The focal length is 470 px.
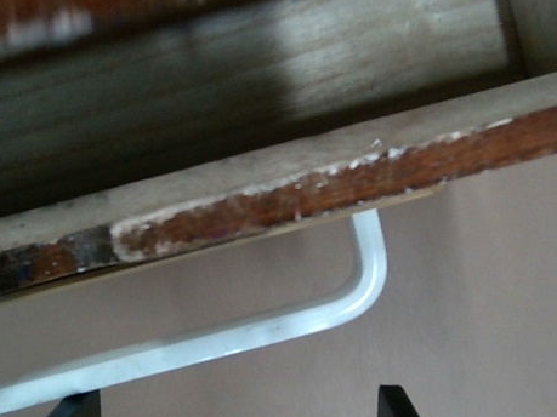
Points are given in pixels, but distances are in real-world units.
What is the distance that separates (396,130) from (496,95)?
0.03 m

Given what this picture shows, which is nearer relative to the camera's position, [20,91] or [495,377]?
[20,91]

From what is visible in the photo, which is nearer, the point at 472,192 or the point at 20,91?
the point at 20,91

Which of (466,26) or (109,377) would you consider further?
(466,26)

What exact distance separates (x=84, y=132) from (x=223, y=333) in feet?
0.27

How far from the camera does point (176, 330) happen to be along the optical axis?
286 millimetres

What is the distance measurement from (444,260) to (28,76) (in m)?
0.24

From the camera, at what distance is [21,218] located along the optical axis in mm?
118

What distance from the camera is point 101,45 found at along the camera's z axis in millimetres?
151

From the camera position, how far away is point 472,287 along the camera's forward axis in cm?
29.2

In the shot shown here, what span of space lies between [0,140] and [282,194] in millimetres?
107

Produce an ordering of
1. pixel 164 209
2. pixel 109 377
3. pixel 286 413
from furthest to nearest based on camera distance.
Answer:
pixel 286 413, pixel 109 377, pixel 164 209

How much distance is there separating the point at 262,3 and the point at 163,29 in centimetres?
3.4

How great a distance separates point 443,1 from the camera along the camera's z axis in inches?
6.41

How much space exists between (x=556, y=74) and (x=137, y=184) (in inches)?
4.47

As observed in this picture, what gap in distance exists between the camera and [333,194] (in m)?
0.11

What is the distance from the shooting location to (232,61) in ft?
0.52

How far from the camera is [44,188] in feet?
0.53

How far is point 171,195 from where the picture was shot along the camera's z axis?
0.11 meters

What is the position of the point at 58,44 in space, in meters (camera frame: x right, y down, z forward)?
(-0.067, -0.050, 0.144)

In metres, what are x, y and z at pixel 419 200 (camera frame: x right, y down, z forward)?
(0.087, -0.005, 0.293)

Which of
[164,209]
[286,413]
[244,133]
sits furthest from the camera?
[286,413]

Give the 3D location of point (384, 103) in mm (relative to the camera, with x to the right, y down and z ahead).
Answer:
(37, -36, 167)
